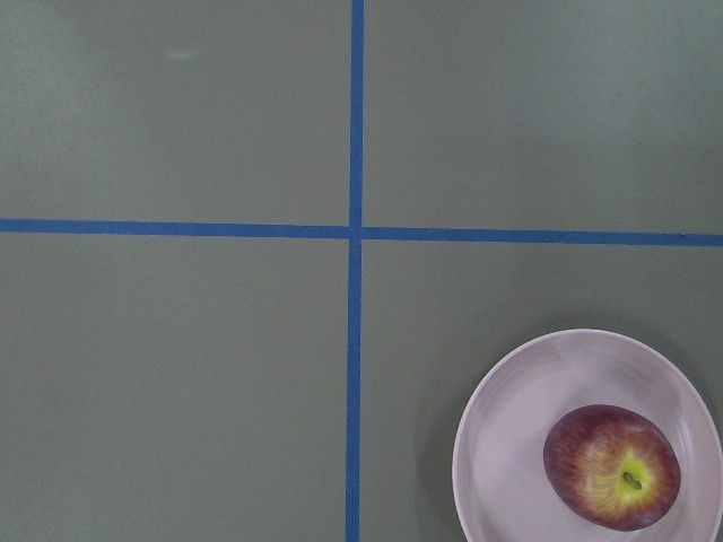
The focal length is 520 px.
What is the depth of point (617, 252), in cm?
42.3
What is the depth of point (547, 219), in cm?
42.3
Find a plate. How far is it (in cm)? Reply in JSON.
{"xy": [563, 372], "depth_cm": 40.1}
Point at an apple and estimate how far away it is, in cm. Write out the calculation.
Location: (611, 463)
Edges: (585, 518), (637, 414)
Size in pixels = √((637 - 585)² + (518 - 414)²) = 116 px
True size ≈ 7.4 cm
Depth = focal length × true size / size in pixels = 520 × 7.4 / 116 = 33.2 cm
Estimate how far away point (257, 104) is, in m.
0.418
